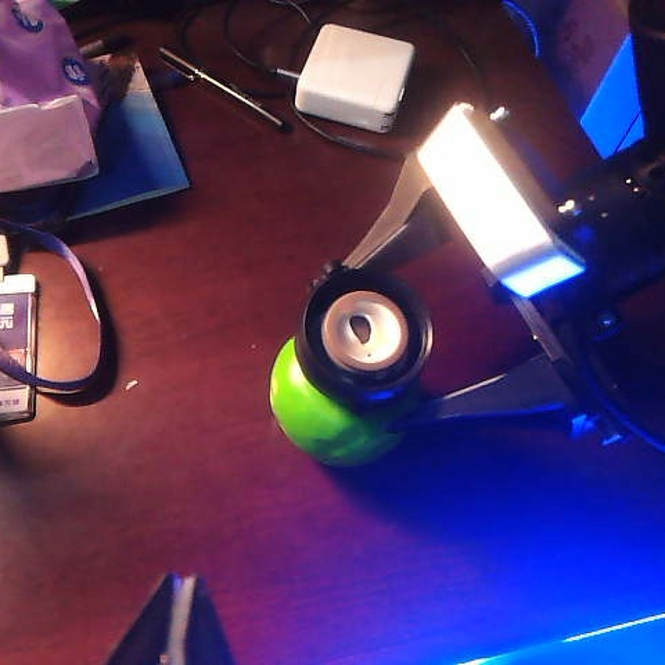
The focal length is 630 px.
**If a point cloud filter discards everything beyond a cutoff distance, which of the white power adapter @ <353, 76> or the black thermos bottle cap @ <367, 333> could survive while the other is cut?
A: the white power adapter
B: the black thermos bottle cap**
B

**A list sorted from nearest to farthest from the camera puts the white power adapter @ <353, 76> before the black thermos bottle cap @ <367, 333>. Is that order wrong or correct?
A: correct
B: wrong**
B

